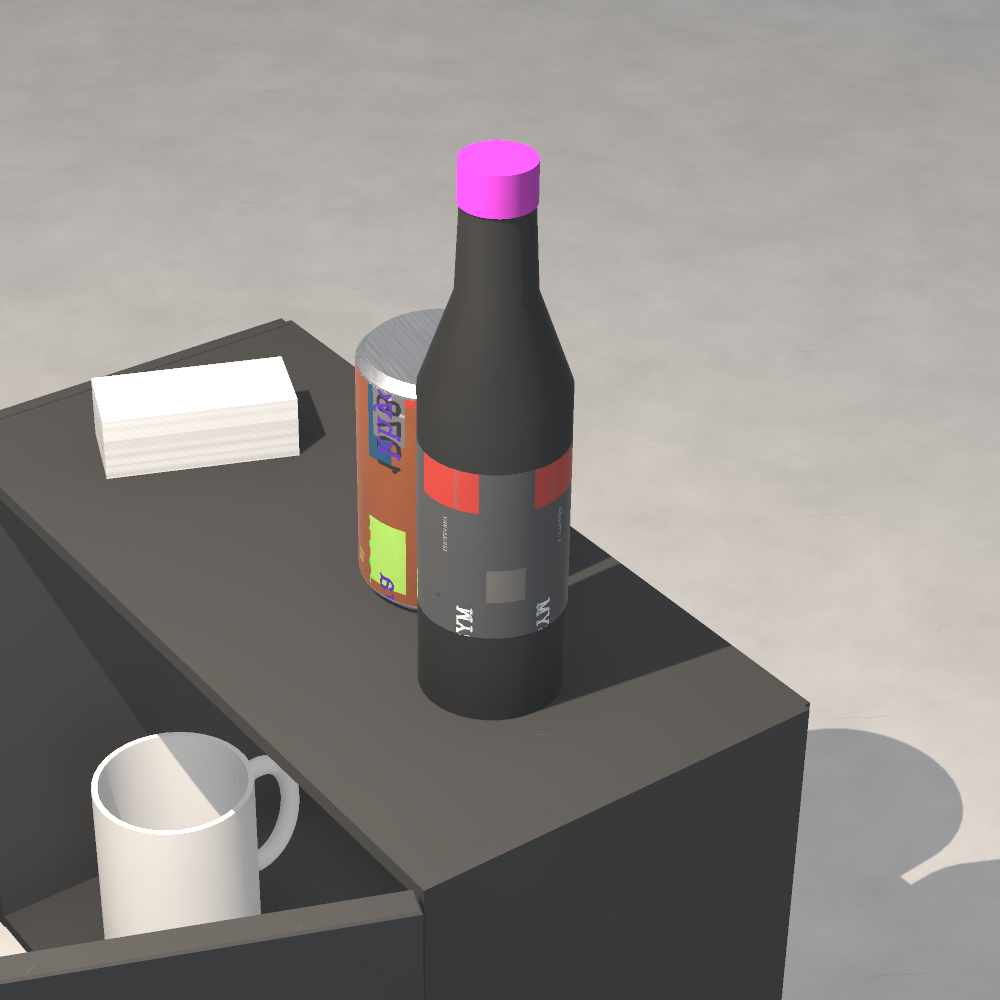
Query: how far away is the bottle at (494, 459) from the camera in this shot
[feet] Digits only.
Result: 3.2
Query: Can you tell how far the mug at (189, 859) is from the camera, in feet? Digits only.
Result: 4.2
Query: What depth would a depth sensor at the camera report for point (771, 803), in feet? Digits only.
Result: 3.5
Query: how far away is the block at (195, 417) from the camera in this shot
[feet] Digits only.
Result: 3.9
Query: Point (111, 418) and point (903, 235): which one is nearer to the camera?
Result: point (111, 418)
Query: Tell me the distance from the camera to point (147, 339). [feet] Digits only.
Result: 6.3
